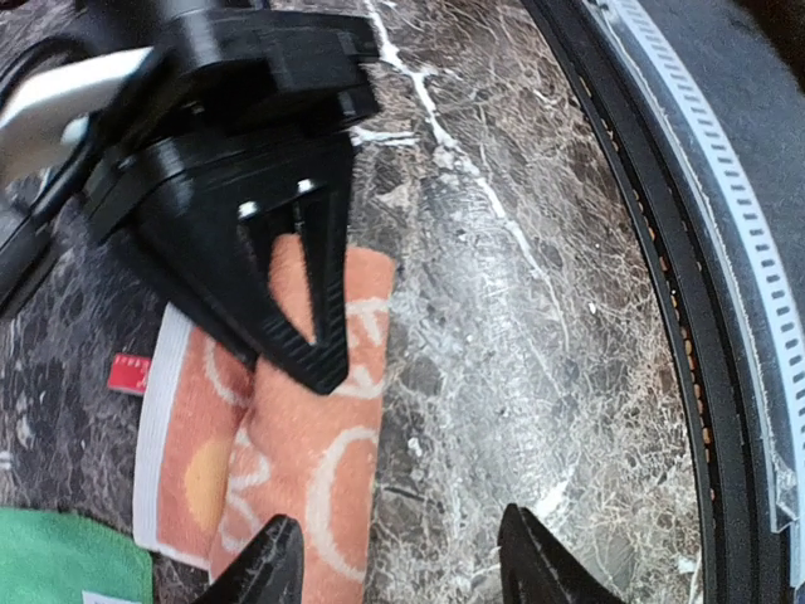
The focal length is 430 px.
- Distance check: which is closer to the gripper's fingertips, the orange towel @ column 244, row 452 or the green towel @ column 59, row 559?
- The orange towel.
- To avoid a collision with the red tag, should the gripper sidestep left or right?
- Right.
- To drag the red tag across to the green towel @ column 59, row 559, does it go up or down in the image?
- Down.
